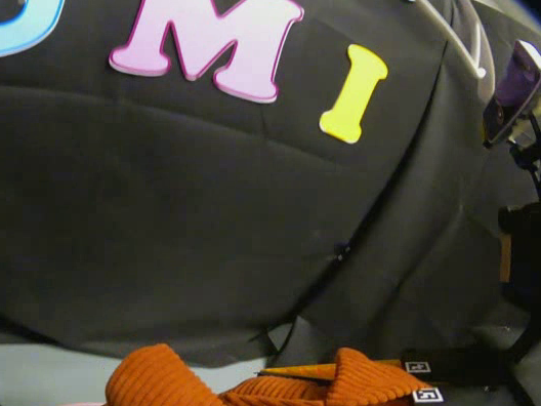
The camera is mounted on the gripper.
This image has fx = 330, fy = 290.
The camera depth at pixel <329, 343> is 86.6 cm.
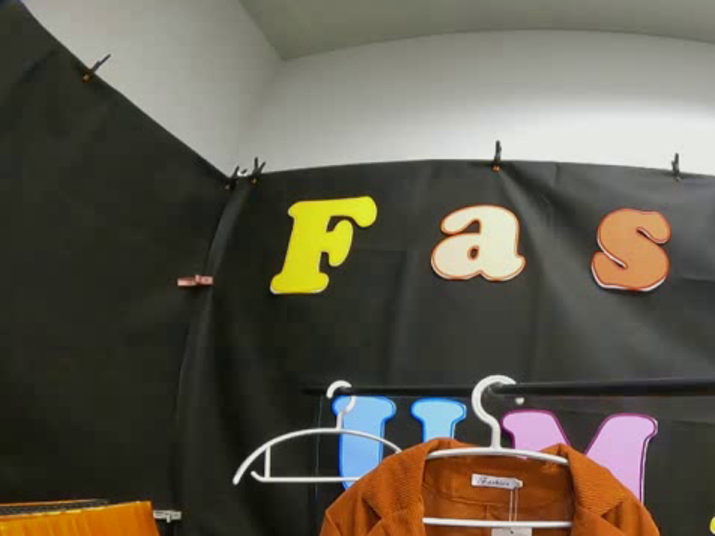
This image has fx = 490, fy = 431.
The camera depth at pixel <538, 458> is 46.0 cm.
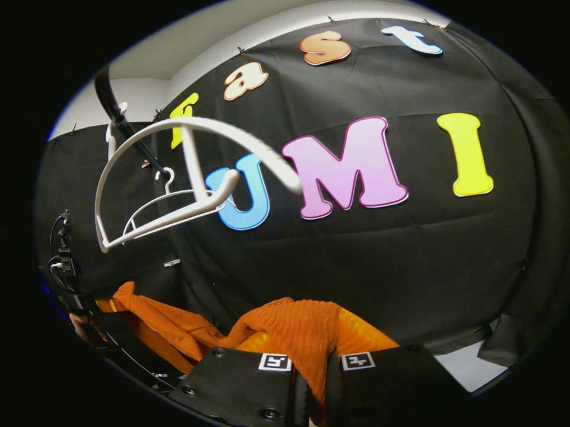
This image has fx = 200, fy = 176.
The camera depth at pixel <367, 262> is 53.2 cm.
